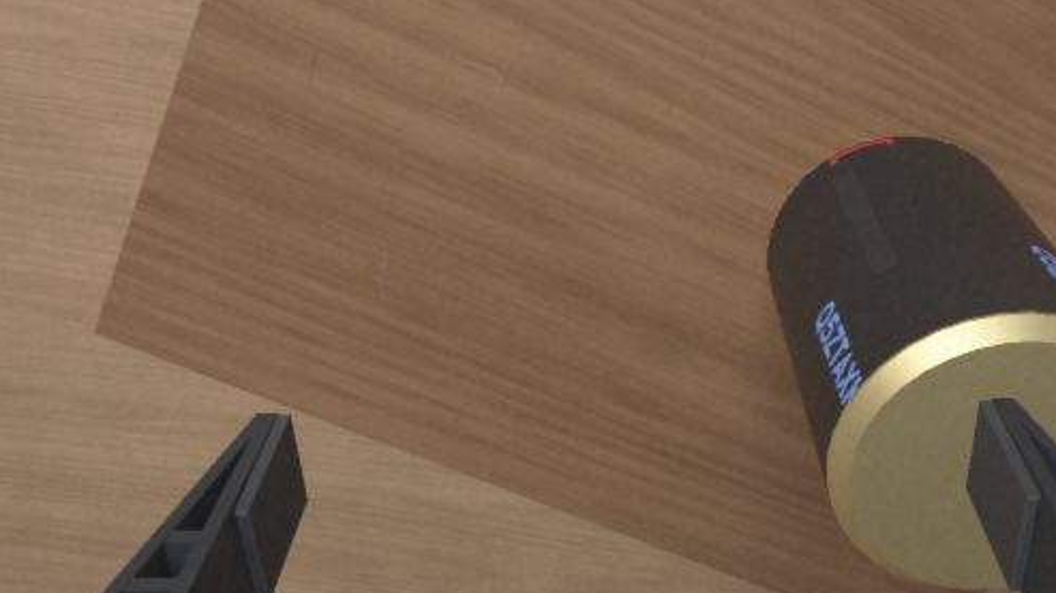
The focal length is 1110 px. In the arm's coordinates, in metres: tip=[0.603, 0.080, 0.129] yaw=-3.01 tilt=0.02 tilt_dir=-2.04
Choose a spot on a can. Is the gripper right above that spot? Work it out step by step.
Can: pixel (939, 332)
Going straight down, the gripper lands at: (618, 39)
Error right in the image ≈ 0.063 m
Error up in the image ≈ -0.033 m
Image right, in the arm's axes = (cos(yaw), sin(yaw)) = (cos(-3.01), sin(-3.01)) = (-0.991, -0.131)
Image up, in the arm's axes = (-sin(yaw), cos(yaw)) = (0.131, -0.991)
Move = error right × image right + error up × image up = 0.063 × (-0.991, -0.131) + (-0.033) × (0.131, -0.991) = (-0.067, 0.024) m
New position = tip + move = (0.603, 0.080) + (-0.067, 0.024) = (0.536, 0.104) m
Distance to move = √((-0.067)² + 0.024²) = 0.071 m
Lined up (within 0.02 m)? 0.071 ≥ 0.02, so no
